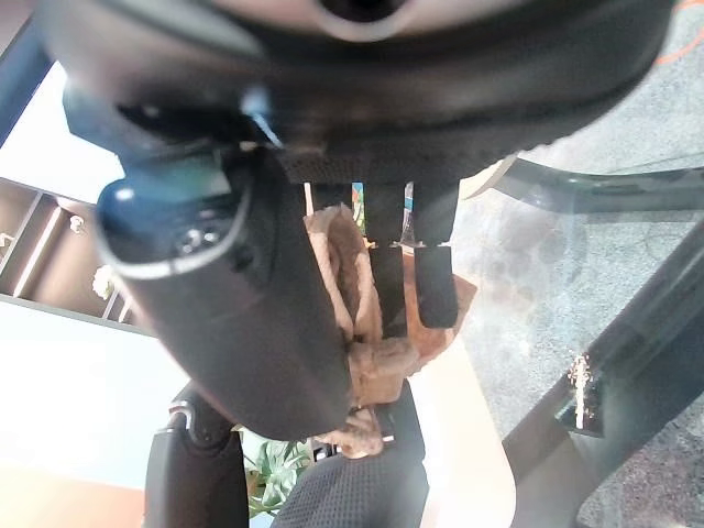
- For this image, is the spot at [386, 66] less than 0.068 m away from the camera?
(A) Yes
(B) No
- A
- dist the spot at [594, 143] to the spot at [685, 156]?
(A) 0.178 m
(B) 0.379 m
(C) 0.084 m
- A
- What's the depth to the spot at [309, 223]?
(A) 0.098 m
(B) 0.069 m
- A
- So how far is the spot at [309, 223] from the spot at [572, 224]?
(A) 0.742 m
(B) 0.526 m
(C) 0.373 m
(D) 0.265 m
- A
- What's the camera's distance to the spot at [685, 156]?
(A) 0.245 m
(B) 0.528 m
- B
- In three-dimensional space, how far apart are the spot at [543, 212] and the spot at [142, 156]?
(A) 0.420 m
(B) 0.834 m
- B
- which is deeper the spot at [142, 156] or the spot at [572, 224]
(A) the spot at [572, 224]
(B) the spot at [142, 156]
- A
